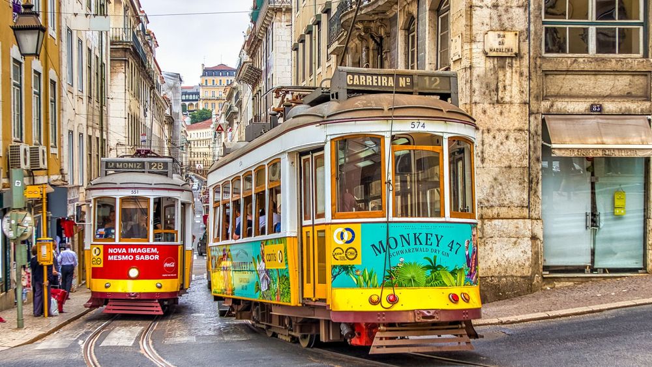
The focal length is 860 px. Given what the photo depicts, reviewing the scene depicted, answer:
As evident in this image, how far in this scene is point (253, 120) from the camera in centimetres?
5866

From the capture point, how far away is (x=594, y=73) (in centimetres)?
1670

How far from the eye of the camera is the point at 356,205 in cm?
962

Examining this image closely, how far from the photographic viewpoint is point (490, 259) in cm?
1612

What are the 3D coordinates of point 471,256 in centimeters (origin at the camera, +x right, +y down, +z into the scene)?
(166, 84, 982)

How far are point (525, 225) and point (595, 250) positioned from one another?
5.37 ft

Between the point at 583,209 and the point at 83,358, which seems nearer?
the point at 83,358

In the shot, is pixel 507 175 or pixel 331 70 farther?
pixel 331 70

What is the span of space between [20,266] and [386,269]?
8.55 m

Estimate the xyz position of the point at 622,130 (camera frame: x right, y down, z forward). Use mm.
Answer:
(5624, -1002, 16250)

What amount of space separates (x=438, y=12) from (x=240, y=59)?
61578 millimetres

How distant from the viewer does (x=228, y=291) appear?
14.2 metres

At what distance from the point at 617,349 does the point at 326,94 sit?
4.81 m

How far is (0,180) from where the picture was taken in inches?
729

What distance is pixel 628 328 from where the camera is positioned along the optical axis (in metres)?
11.6

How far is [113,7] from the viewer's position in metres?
46.5

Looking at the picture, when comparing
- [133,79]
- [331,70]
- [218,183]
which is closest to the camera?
[218,183]

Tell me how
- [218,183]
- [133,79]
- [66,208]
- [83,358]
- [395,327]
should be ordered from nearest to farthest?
[395,327], [83,358], [218,183], [66,208], [133,79]

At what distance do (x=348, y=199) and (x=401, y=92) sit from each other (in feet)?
6.08

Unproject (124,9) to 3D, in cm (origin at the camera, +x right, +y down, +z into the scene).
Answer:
(-1147, -992, 4881)

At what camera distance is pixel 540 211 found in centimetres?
1641

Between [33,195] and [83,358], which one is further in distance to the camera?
[33,195]

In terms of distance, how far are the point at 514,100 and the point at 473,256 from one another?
7205mm
